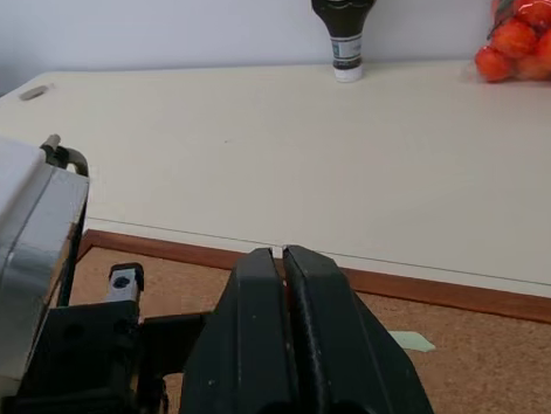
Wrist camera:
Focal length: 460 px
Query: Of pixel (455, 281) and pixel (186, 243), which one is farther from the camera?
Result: pixel (186, 243)
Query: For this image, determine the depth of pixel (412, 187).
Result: around 39.3 cm
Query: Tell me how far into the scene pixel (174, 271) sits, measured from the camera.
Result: around 32.8 cm
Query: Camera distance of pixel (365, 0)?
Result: around 54.6 cm
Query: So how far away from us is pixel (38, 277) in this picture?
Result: around 8.4 cm
